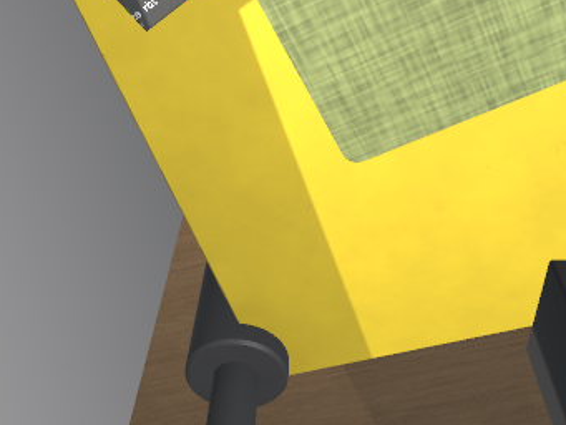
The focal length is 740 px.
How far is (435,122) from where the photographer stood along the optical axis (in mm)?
513

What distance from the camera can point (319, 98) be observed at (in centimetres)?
50.7

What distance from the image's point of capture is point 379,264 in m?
0.59

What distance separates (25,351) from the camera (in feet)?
1.92

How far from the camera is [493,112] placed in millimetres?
508

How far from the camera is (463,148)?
1.727ft

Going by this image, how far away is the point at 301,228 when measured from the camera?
1.891 ft

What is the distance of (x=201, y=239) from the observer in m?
0.59
